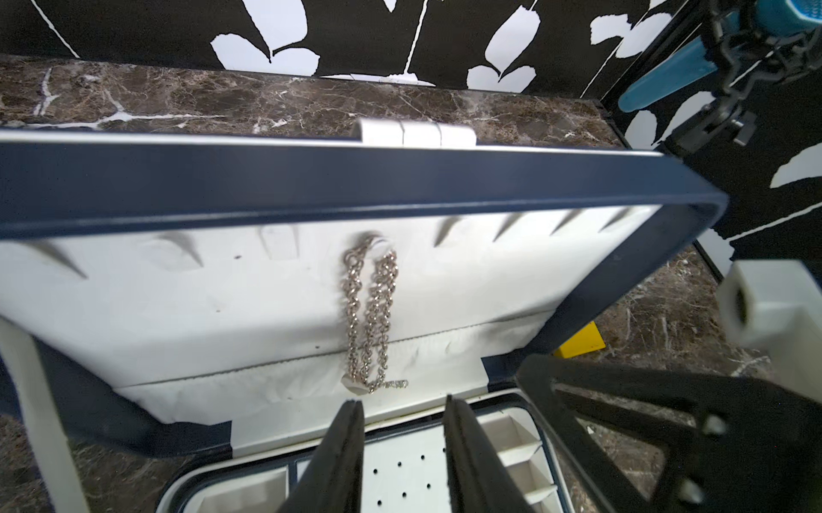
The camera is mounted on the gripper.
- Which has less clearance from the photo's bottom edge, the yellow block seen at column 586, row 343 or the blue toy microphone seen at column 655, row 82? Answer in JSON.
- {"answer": "the yellow block"}
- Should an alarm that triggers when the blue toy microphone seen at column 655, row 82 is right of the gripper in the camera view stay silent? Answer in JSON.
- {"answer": "no"}
